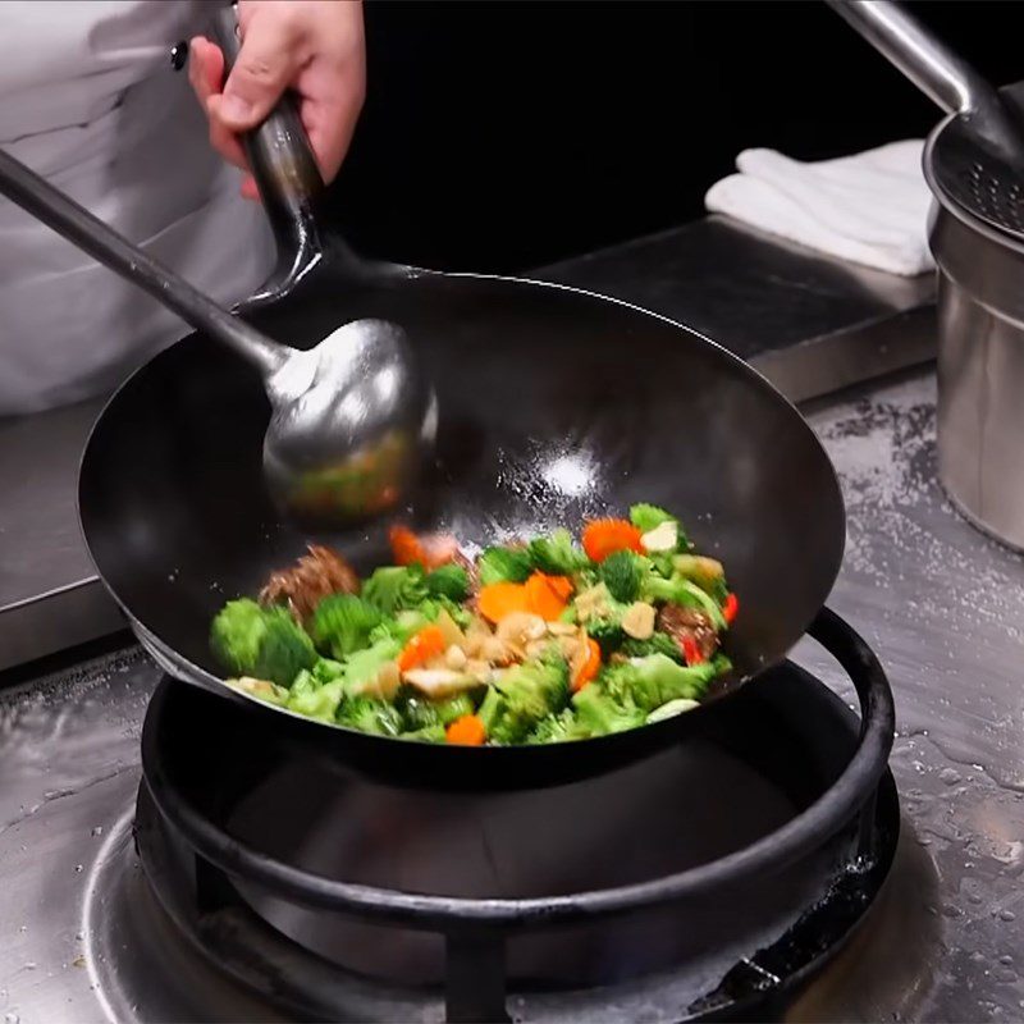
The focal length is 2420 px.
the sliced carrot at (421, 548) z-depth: 1.22 m
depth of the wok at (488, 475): 1.25 m
